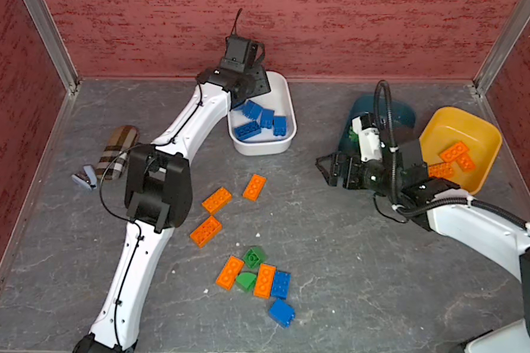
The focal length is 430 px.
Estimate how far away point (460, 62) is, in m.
1.222
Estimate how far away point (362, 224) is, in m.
0.961
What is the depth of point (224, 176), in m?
1.043
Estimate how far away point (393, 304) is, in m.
0.855
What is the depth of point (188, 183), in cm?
67.0
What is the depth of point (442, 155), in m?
1.064
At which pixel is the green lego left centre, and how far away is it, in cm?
(254, 257), 88.7 cm
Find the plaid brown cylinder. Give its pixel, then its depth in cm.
(126, 138), 106.9 cm
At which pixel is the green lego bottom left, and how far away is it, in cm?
(245, 280), 85.5 cm
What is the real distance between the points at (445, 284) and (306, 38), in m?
0.669
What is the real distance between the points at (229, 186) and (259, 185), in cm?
6.9
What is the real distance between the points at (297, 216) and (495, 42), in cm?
72.0
